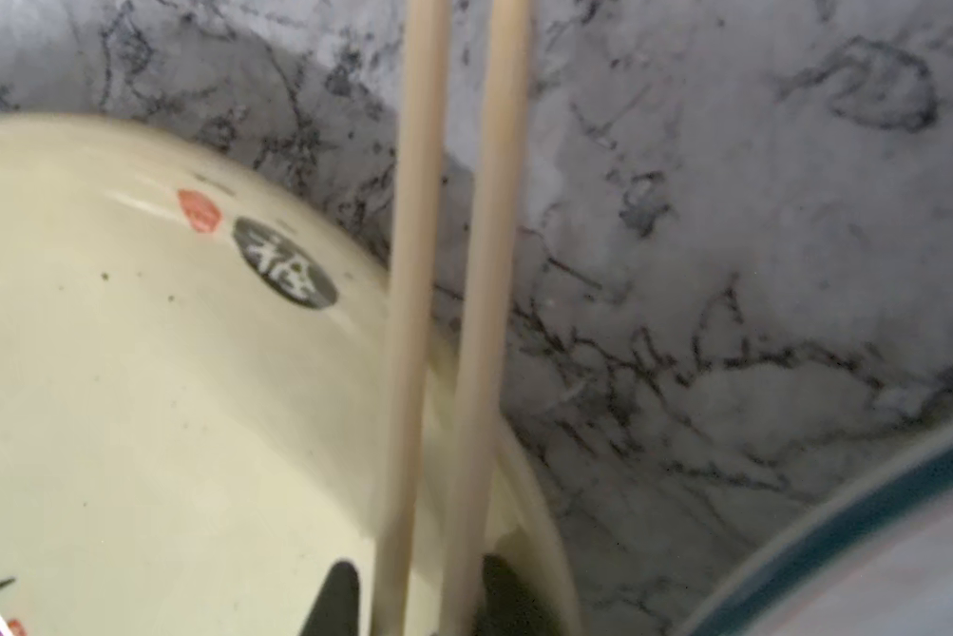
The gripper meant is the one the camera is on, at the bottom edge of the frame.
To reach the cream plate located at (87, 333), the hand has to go left.
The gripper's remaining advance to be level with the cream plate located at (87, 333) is 2.9 cm.
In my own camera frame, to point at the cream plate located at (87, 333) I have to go up.
